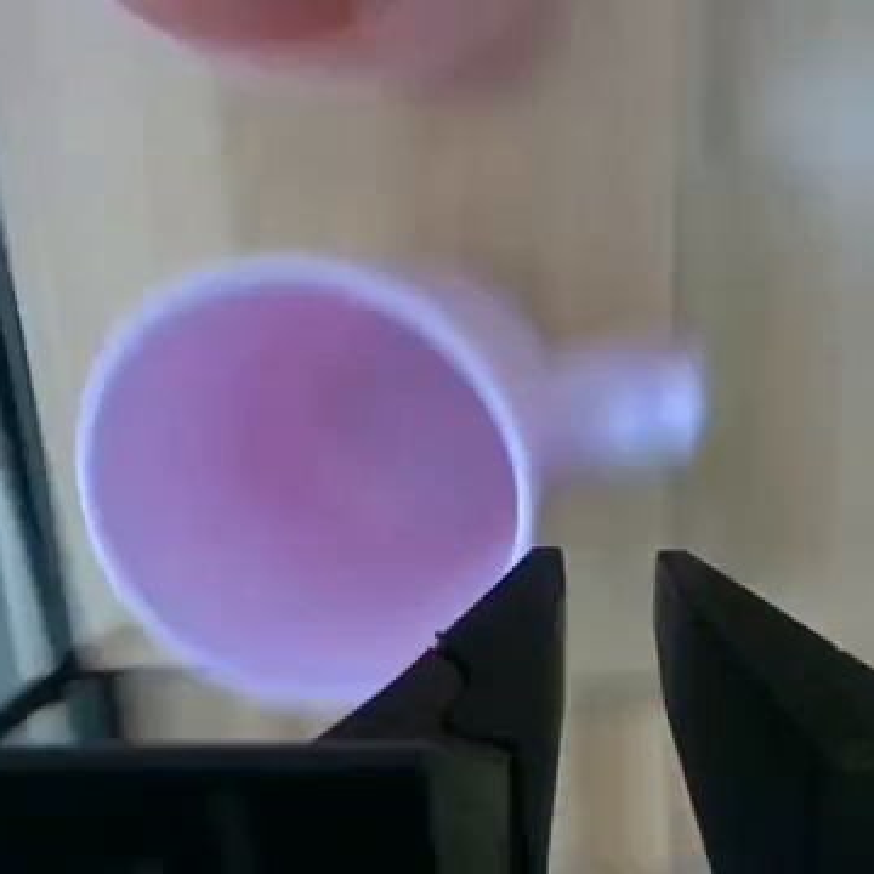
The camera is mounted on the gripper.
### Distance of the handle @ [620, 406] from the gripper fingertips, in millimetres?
I'd put it at 140 mm.

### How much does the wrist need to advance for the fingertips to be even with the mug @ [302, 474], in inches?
Approx. 5.5 in.

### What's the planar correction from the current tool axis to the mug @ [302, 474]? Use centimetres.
Shift 8.7 cm to the left and 4.1 cm down.

